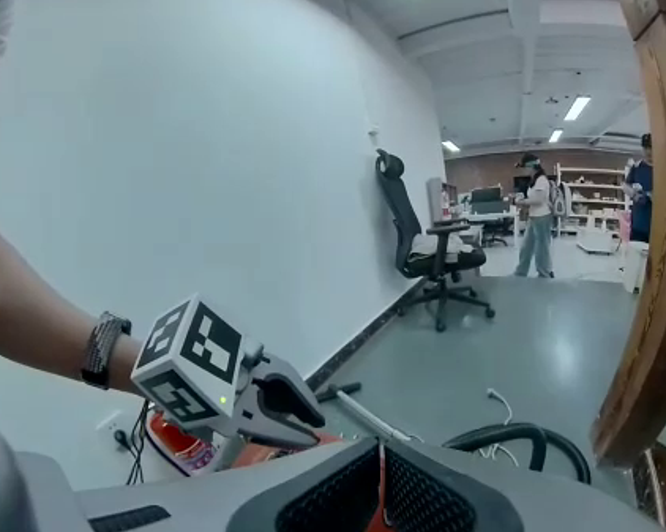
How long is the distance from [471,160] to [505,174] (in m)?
0.946

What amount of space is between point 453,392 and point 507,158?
646.9 cm

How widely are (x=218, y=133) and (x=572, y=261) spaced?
462.2 cm

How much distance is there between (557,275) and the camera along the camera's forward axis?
7.536 ft

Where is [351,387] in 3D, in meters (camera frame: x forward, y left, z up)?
(0.995, -0.069, -0.549)

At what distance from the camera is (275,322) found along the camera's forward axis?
960 millimetres

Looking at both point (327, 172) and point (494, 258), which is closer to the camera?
point (327, 172)

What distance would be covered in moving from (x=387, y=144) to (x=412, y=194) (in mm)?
526

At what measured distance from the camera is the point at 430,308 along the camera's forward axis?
1.673 meters

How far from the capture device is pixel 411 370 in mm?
1038

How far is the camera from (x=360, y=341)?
1371 millimetres

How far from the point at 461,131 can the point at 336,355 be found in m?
5.914

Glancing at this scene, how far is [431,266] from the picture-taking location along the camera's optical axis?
53.63 inches

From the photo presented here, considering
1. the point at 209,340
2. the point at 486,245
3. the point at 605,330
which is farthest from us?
the point at 486,245

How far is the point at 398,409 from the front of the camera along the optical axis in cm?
81.3

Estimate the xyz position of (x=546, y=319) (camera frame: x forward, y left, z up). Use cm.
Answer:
(111.4, -134.0, -27.8)

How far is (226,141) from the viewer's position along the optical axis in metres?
0.850

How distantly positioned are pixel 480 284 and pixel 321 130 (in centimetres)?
178.9

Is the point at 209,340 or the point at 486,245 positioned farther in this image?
the point at 486,245

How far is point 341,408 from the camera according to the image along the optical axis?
35.26 inches

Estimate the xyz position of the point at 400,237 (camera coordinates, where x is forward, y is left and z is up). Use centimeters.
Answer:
(152.3, -42.4, 19.3)

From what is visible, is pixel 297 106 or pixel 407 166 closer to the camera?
pixel 297 106

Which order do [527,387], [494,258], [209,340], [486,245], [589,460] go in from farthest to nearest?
[486,245] > [494,258] > [527,387] > [589,460] > [209,340]
